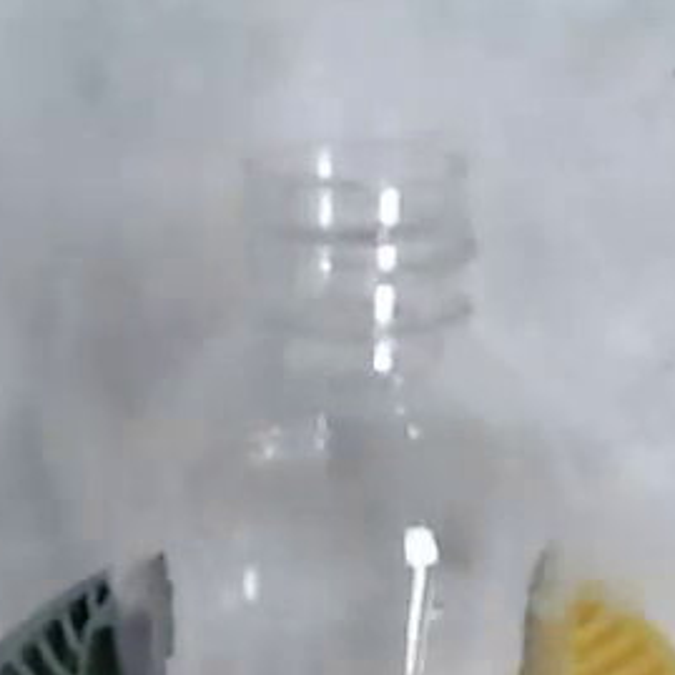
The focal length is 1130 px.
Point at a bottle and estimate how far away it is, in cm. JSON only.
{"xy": [342, 488], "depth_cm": 13.6}
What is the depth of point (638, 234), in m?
0.120
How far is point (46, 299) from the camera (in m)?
0.121
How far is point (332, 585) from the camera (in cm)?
13.7
